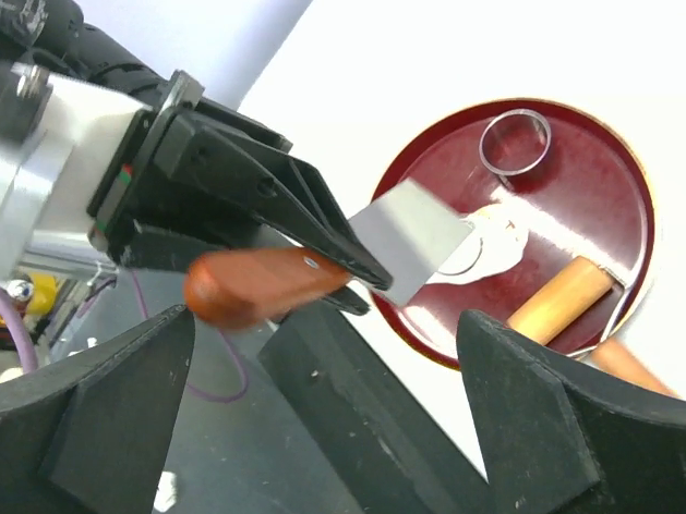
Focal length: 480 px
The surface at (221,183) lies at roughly 18.6 cm from the camera.
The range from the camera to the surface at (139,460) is 10.6 cm.
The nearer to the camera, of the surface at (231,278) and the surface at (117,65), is the surface at (231,278).
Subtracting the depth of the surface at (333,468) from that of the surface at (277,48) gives 26.5 cm.
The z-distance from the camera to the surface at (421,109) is 60.3 cm.
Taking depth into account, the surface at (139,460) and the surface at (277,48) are 83.3 cm apart.
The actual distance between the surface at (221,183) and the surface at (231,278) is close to 5.8 cm.
